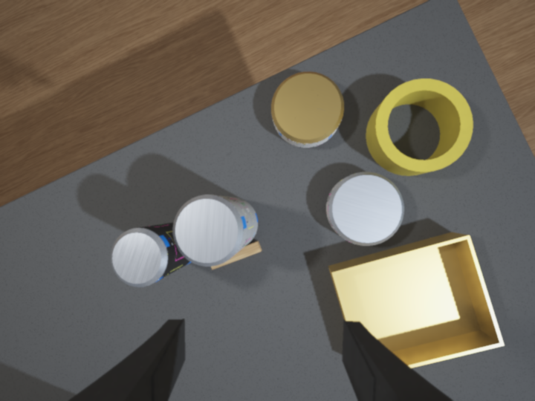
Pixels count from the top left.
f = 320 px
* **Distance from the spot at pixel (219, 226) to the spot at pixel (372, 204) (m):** 0.179 meters
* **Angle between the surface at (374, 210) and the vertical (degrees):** 90 deg
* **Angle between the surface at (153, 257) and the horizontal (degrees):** 0 deg
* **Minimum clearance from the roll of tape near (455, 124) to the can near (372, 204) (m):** 0.014 meters
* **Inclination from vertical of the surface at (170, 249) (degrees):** 0 deg
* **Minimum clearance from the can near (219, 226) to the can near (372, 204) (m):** 0.086 meters
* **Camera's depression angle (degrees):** 85 deg
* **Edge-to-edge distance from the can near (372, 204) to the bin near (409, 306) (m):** 0.015 meters
